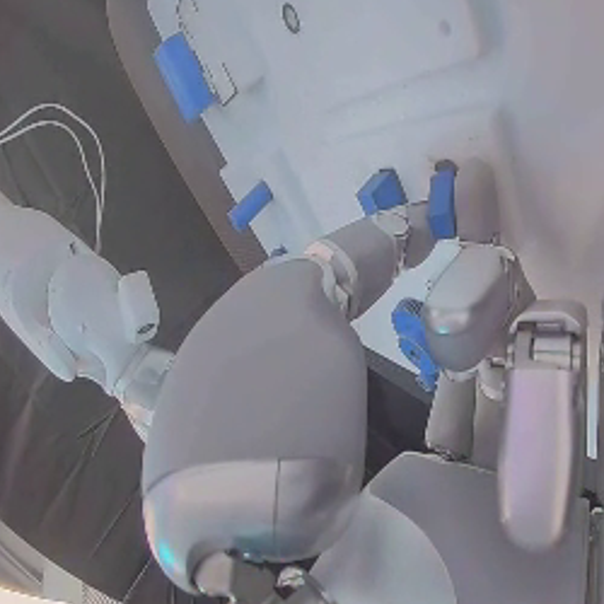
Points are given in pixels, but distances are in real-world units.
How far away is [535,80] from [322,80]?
0.331 ft

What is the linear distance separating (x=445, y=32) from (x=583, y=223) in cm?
7.5

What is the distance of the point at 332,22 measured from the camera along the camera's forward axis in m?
0.118

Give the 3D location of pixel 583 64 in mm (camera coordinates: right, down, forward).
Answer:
(75, -55, 57)

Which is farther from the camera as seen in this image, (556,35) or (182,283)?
(182,283)

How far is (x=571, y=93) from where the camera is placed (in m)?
0.065

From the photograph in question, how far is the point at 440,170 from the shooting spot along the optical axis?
0.114 metres

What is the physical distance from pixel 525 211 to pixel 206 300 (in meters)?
1.200

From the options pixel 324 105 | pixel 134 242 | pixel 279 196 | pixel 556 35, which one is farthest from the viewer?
pixel 134 242

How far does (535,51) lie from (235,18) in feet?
0.584

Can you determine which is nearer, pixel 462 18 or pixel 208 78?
pixel 462 18

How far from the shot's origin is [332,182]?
0.670 ft

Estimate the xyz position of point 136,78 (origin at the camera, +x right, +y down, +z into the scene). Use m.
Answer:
(-0.340, -0.322, 0.557)

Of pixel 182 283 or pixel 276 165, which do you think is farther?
pixel 182 283

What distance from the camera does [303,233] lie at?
0.276 meters

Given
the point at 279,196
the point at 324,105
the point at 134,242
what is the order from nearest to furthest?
the point at 324,105 → the point at 279,196 → the point at 134,242

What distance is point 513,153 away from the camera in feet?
0.308

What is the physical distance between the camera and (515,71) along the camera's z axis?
0.076 meters

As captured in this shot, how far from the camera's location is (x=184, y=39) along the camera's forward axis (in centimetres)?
24.7

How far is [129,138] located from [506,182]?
1202 millimetres

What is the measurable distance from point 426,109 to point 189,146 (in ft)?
1.525

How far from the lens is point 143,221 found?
3.589 feet

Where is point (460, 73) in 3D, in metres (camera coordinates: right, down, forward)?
(0.052, -0.065, 0.093)
